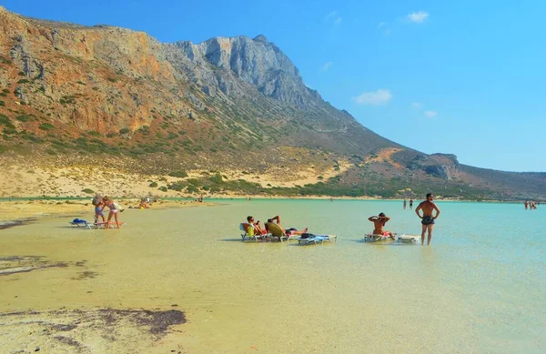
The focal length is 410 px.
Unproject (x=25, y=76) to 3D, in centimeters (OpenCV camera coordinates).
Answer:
(-4409, -1786, 7369)

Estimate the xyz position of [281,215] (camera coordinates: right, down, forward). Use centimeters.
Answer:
(73, 323, 3488)

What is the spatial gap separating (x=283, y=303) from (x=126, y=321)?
2774mm

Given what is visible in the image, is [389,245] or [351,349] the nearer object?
[351,349]

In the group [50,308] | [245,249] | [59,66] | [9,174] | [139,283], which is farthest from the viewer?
[59,66]

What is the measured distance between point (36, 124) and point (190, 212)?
4406 centimetres

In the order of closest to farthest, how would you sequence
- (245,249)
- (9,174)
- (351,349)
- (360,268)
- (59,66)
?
(351,349)
(360,268)
(245,249)
(9,174)
(59,66)

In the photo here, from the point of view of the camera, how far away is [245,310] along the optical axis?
717 centimetres

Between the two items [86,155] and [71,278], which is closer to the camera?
[71,278]

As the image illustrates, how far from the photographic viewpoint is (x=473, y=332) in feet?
20.4

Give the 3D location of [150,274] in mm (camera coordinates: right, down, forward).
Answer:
(-3003, 2389, 10133)

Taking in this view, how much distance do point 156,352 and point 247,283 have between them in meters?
4.10

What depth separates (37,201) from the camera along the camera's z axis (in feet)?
130

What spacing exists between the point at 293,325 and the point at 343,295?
2.21 metres

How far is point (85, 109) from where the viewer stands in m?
75.4

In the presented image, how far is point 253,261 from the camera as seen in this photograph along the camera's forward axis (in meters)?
12.2

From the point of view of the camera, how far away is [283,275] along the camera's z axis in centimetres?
1022

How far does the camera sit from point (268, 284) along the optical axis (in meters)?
9.18

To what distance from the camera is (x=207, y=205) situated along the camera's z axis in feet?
162

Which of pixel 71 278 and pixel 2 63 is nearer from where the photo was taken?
pixel 71 278

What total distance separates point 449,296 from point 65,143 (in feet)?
222

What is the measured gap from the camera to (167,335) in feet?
19.2

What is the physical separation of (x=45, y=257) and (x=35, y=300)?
5241 millimetres
